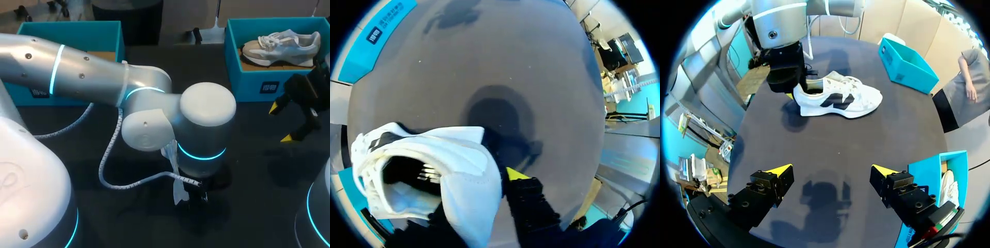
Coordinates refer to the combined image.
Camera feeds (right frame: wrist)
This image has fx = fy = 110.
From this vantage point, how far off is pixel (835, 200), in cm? Somewhere near 24.6 cm.
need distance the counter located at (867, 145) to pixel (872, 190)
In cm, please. Straight line: 13.9 cm.
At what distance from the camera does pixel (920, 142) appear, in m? Estimated at 0.325 m.
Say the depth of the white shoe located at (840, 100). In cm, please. 30.6 cm from the camera.
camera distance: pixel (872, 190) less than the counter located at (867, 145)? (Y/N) Y
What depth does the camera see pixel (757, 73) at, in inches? Around 64.5 in.
